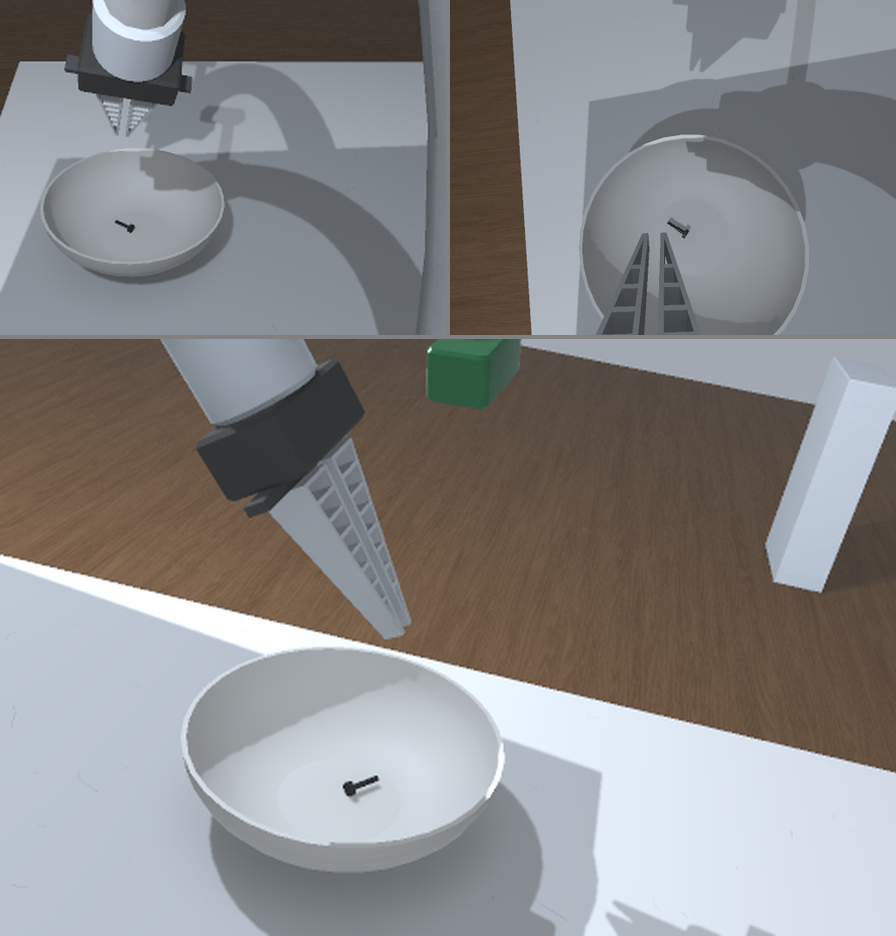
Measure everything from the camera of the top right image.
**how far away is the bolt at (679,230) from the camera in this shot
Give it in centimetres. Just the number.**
27

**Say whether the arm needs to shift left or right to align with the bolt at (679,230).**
right

